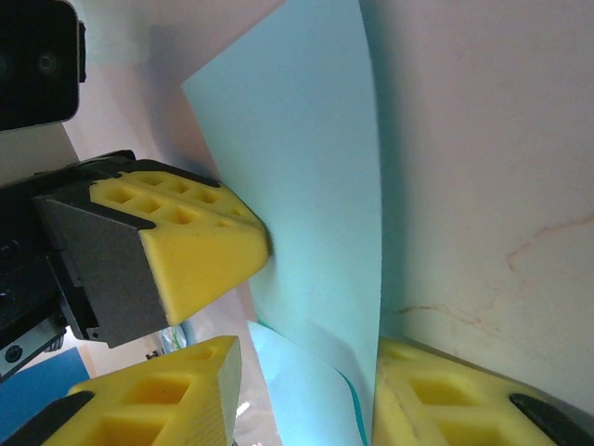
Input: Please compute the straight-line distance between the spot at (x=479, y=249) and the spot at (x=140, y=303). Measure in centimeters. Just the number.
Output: 10.4
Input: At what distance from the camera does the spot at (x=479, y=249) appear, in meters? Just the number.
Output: 0.065
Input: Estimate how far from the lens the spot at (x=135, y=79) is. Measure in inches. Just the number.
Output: 8.4
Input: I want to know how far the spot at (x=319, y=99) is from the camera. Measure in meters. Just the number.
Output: 0.085
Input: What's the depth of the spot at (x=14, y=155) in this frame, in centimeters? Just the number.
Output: 13.7
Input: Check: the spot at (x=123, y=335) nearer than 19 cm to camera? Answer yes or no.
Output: yes
